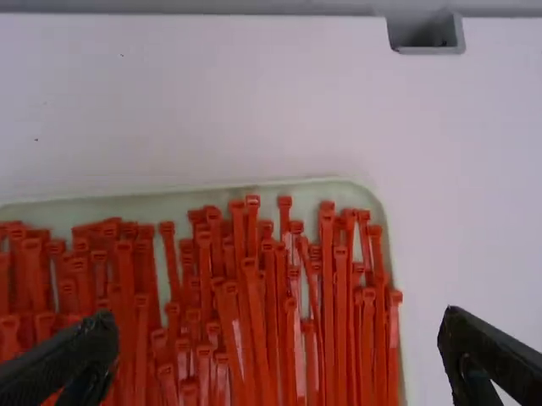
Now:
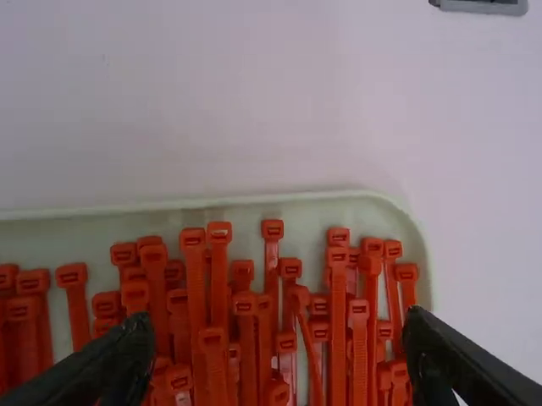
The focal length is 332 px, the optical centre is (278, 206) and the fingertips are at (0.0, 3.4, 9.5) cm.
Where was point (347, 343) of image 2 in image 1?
[333, 274]
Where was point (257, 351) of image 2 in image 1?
[275, 275]
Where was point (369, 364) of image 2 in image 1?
[347, 287]
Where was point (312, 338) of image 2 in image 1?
[310, 270]
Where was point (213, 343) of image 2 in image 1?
[250, 265]
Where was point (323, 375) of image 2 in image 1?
[318, 294]
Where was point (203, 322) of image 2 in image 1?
[244, 255]
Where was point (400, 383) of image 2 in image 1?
[369, 301]
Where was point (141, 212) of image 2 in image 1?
[203, 191]
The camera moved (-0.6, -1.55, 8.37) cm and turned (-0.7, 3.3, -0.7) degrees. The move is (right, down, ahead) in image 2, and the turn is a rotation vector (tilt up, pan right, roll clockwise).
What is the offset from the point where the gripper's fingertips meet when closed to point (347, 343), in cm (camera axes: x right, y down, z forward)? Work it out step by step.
Same point in image 1: (333, 274)
Lens distortion: small
Without the rotation = (333, 274) rotated by (0.7, -3.3, 0.7) degrees = (313, 270)
Shift in y = 270 - 343 = -73 px
Pixels from centre = 270 - 206 = 64 px
Depth = (focal length · move down - pixels from centre · move ahead) / shift = (332 · (-1.55) - 64 · 8.37) / (-73) = (-514.6 - 535.68) / (-73) = -1050.28 / (-73) = 14.4 cm
Right of the camera = (x - centre x) · depth / focal length = (347 - 278) · 14.4 / 332 = 3.0 cm
Down from the camera = (y - centre y) · depth / focal length = (343 - 206) · 14.4 / 332 = 5.9 cm
From the fingertips = (right, down, depth) - fingertips = (3.0, 5.9, 14.4) - (0.0, 3.4, 9.5) = (3.0, 2.5, 4.9) cm
Between the fingers? no
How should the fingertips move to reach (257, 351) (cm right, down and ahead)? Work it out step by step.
Same point in image 1: (275, 275)
Lens distortion: small
Without the rotation = (275, 275) rotated by (0.7, -3.3, 0.7) degrees = (255, 271)
Shift in y = 271 - 351 = -80 px
Pixels from centre = 271 - 206 = 65 px
Depth = (focal length · move down - pixels from centre · move ahead) / shift = (332 · (-1.55) - 65 · 8.37) / (-80) = (-514.6 - 544.05) / (-80) = -1058.65 / (-80) = 13.2 cm
Right of the camera = (x - centre x) · depth / focal length = (257 - 278) · 13.2 / 332 = -0.8 cm
Down from the camera = (y - centre y) · depth / focal length = (351 - 206) · 13.2 / 332 = 5.8 cm
From the fingertips = (right, down, depth) - fingertips = (-0.8, 5.8, 13.2) - (0.0, 3.4, 9.5) = (-0.8, 2.4, 3.7) cm
Between the fingers? no
